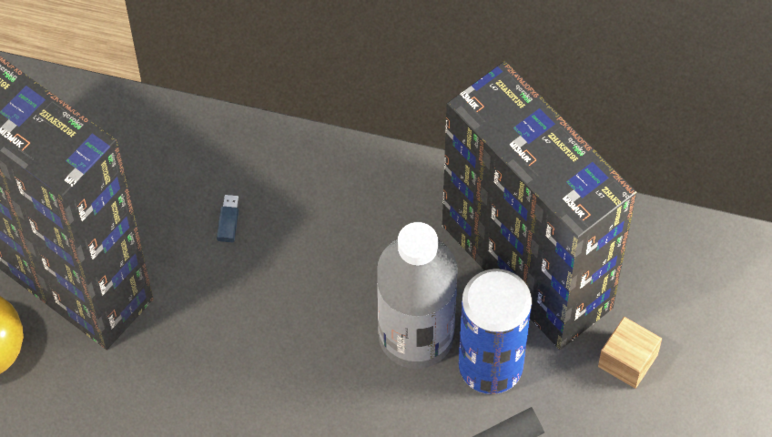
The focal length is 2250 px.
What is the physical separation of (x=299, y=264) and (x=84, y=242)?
255mm

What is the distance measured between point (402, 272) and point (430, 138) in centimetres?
80.8

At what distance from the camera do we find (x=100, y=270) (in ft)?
5.741

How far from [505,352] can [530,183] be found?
151 mm

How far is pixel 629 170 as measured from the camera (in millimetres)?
2472

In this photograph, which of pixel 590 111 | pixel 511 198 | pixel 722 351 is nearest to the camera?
pixel 511 198

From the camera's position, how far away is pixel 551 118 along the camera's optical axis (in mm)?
1715

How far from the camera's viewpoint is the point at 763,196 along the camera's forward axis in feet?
8.029

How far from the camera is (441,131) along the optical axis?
2.502 m

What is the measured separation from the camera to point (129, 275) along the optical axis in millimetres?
1805

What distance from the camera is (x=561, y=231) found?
5.544 ft

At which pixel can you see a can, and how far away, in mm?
(493, 330), 1723 mm

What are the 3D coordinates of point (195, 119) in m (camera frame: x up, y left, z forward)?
(0.086, 0.166, 1.958)

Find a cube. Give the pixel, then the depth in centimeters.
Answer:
[629, 352], 181.7 centimeters

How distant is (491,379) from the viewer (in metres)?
1.807

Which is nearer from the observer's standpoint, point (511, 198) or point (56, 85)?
point (511, 198)

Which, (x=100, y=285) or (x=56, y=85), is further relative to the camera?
(x=56, y=85)

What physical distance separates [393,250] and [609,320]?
230mm

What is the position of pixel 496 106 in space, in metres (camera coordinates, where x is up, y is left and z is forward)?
(0.085, -0.084, 1.719)
